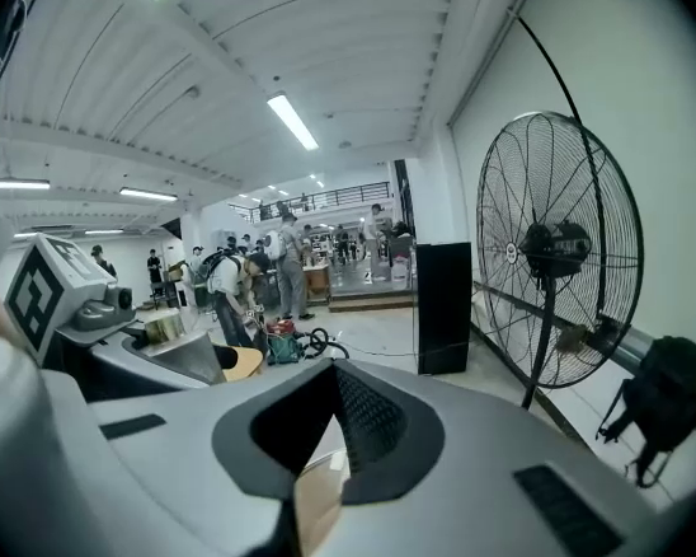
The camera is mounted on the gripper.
<question>In the actual world, the point at (188, 242) is how far from the point at (344, 181)?</question>
<answer>Just about 4.61 metres.</answer>
<question>In the actual world, the point at (299, 282) is how far from the point at (342, 112)?</question>
<answer>Just about 2.62 metres.</answer>
<question>In the actual world, the point at (424, 167) is how far from the point at (424, 289)?</question>
<answer>Just about 2.73 metres.</answer>
<question>Am I right that the point at (342, 112) is closer to the camera than the point at (299, 282), or not? (Y/N)</question>
<answer>Y</answer>
